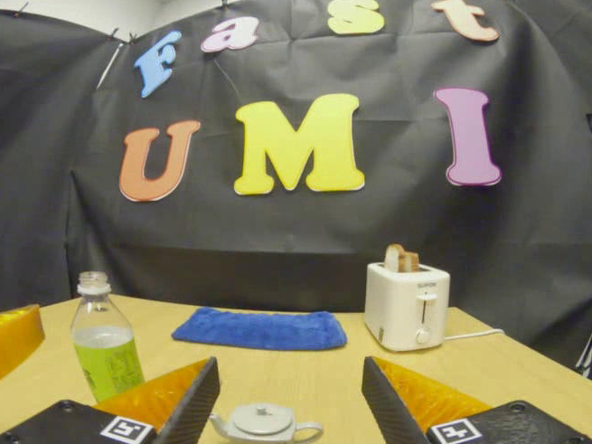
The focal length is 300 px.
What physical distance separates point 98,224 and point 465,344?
1169 mm

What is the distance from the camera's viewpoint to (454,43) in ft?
2.119

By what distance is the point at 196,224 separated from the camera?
795 mm

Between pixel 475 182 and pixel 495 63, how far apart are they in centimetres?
47.2

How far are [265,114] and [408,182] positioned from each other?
1.533 feet

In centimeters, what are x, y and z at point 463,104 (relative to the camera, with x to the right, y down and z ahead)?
(44.0, -36.0, 60.9)

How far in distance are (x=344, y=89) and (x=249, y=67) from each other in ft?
1.131

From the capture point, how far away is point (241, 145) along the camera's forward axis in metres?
0.810

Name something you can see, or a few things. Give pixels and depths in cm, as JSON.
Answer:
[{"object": "teapot", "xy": [264, 432], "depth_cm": 17.6}]

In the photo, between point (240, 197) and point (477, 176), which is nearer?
point (477, 176)

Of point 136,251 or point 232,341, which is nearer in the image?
point 232,341

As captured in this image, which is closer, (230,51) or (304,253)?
(304,253)

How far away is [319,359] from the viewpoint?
1.482 ft

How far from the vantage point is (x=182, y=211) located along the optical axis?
31.91 inches

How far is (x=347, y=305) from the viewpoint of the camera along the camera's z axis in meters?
0.704

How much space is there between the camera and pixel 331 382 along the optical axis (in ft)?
1.196

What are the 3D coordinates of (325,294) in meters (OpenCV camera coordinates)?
(0.077, 0.210, 0.715)

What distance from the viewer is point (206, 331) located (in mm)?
540
